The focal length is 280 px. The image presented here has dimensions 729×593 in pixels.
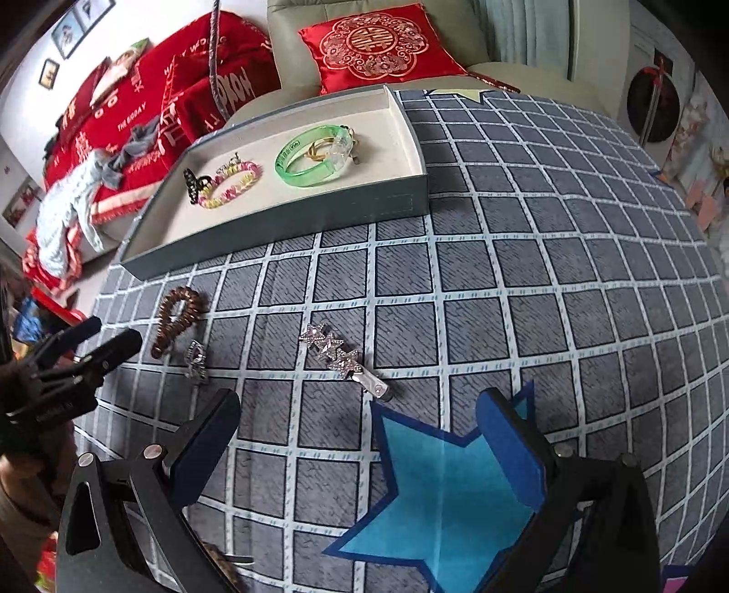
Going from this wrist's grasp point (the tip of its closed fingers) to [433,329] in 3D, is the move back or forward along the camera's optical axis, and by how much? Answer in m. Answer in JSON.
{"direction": "forward", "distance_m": 0.020}

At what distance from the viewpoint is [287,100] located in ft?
1.858

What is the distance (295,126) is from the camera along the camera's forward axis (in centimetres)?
29.6

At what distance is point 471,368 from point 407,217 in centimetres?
11.3

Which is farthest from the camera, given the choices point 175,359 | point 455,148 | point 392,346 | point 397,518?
point 455,148

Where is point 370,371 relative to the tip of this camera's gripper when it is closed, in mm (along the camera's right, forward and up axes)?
(6, 17, 5)

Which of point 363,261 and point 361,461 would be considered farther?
point 363,261

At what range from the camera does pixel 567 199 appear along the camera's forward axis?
0.169 metres

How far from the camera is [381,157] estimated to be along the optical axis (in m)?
0.227

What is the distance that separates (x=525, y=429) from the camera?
0.234 feet

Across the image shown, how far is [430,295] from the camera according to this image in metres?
0.158

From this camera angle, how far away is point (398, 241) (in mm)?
180

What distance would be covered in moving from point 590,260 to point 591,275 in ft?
0.046

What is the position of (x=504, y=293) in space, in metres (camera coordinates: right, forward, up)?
(0.087, 0.148, 0.011)

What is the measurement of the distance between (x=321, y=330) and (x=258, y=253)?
0.091 m

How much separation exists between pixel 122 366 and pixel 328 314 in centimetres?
20.8

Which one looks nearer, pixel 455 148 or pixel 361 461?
pixel 361 461

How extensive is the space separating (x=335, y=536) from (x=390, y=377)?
0.091 metres

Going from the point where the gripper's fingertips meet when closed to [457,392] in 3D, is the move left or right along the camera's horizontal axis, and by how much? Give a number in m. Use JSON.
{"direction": "right", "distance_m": 0.050}

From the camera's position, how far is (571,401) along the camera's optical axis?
4.42 inches

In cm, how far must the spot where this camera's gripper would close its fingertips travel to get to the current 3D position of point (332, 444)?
3.5

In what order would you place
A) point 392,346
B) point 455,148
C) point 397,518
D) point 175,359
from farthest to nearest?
point 455,148, point 175,359, point 392,346, point 397,518

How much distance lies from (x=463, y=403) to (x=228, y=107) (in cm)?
109.8

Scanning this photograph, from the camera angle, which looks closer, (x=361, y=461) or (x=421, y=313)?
(x=361, y=461)

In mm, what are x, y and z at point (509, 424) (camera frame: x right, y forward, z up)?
(50, 76, -37)

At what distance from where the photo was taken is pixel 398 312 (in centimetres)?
15.8

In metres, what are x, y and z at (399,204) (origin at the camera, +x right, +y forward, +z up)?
(0.029, 0.176, 0.072)
